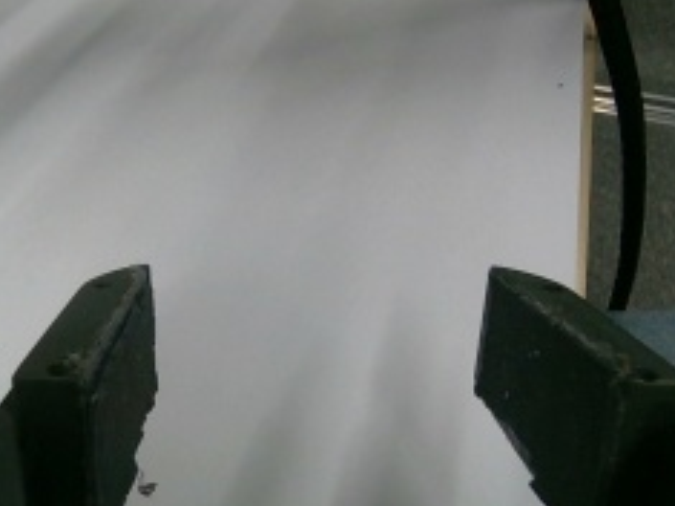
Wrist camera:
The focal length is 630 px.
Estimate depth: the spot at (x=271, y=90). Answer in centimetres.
21.9

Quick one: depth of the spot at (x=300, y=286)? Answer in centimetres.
16.5

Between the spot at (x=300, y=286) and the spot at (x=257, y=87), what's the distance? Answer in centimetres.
8.9

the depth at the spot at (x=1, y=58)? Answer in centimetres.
22.8

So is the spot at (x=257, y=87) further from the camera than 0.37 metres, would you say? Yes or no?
No

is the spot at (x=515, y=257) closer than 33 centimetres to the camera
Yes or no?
Yes

